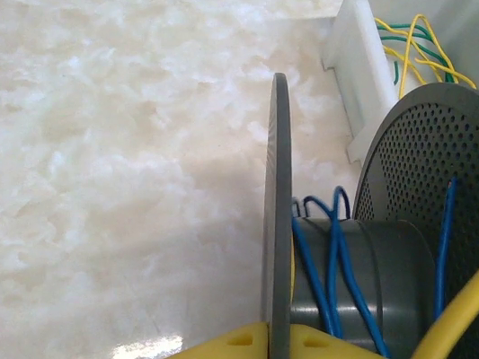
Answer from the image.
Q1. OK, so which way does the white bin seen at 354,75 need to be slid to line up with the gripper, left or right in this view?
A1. left

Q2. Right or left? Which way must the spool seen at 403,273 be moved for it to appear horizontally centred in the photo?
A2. left

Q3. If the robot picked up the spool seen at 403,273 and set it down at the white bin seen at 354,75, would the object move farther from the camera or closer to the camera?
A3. farther

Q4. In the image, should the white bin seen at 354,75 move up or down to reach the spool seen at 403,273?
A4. down

